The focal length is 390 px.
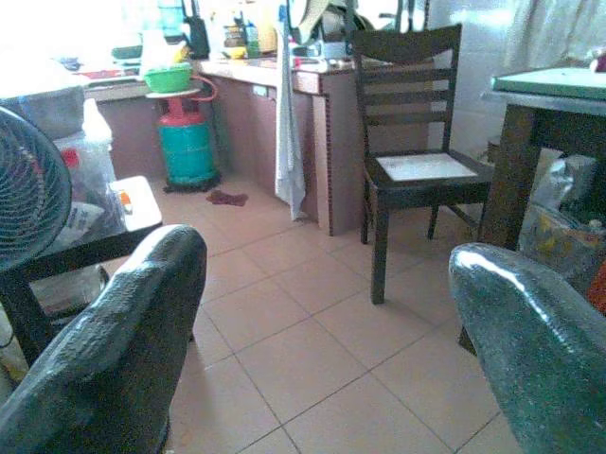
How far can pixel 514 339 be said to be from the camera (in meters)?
0.074

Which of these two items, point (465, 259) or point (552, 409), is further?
point (465, 259)

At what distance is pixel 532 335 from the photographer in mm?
69

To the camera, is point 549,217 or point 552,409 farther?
point 549,217

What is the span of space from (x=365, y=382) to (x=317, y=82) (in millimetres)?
1020

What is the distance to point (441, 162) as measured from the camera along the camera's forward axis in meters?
1.280

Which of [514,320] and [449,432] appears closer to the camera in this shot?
[514,320]

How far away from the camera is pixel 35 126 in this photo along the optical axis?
1.881 ft

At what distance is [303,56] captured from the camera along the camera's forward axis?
4.845 feet

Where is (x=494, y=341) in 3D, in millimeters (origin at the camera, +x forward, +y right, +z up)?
(81, 40, -25)

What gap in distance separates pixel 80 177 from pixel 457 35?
4.113ft

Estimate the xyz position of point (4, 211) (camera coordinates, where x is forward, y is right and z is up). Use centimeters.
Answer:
(60.0, -47.6, 2.3)

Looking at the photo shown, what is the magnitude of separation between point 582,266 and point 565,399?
47.99 inches

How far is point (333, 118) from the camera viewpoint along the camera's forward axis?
1475mm

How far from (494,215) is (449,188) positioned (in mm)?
227

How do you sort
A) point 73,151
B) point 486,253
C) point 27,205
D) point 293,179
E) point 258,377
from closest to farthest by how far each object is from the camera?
point 486,253 < point 27,205 < point 73,151 < point 258,377 < point 293,179

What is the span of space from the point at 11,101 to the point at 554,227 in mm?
1335

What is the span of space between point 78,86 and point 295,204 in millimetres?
1079

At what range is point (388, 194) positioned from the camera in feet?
3.623

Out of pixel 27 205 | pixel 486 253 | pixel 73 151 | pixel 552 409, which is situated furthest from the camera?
pixel 73 151

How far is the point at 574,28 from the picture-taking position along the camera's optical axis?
1.164m

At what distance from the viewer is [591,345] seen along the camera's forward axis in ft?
0.197

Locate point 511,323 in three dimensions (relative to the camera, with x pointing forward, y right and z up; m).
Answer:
(0.075, 0.040, -0.019)
